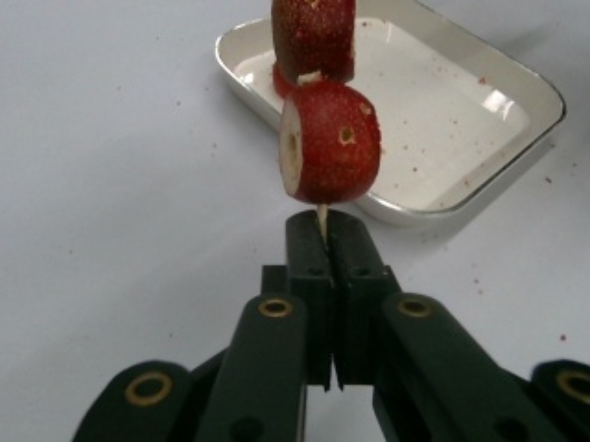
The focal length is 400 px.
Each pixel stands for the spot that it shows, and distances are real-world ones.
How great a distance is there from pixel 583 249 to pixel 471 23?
0.641 ft

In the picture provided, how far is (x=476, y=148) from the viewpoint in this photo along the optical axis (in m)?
0.211

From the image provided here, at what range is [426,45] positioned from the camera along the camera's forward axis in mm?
263

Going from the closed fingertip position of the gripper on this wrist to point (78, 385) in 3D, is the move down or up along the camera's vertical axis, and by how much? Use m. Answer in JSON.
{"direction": "down", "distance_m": 0.044}

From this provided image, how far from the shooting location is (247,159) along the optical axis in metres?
0.186

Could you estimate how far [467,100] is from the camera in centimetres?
23.4

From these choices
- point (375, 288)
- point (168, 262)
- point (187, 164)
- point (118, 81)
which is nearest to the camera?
point (375, 288)

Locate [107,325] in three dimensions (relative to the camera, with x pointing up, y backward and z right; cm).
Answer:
(-3.5, -13.3, -6.4)

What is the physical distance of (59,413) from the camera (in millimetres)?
116

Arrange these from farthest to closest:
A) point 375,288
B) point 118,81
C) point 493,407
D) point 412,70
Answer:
point 412,70 > point 118,81 > point 375,288 > point 493,407

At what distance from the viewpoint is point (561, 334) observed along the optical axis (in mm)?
157

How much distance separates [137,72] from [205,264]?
123mm

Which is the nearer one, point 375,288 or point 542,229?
point 375,288

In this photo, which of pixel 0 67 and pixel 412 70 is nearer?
pixel 0 67

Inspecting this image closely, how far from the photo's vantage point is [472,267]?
0.556ft

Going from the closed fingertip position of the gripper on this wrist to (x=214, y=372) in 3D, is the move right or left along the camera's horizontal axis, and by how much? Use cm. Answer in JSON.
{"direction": "left", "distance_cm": 1.9}

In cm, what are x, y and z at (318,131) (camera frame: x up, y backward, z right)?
(1.7, -7.7, 0.4)

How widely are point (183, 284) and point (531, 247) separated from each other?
15.1cm

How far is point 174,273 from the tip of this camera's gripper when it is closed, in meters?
0.062

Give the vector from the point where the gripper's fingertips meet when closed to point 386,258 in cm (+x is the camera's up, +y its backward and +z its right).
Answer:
(-0.8, -5.2, 3.2)

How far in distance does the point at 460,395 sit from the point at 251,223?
123 millimetres

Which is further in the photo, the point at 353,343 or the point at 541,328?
the point at 541,328

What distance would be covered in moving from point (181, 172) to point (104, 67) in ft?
0.283

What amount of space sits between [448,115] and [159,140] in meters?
0.155

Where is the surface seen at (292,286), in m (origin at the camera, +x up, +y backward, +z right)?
(-0.013, -0.077, -0.001)

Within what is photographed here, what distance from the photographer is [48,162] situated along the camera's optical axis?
0.551 ft

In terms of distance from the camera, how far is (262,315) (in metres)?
0.069
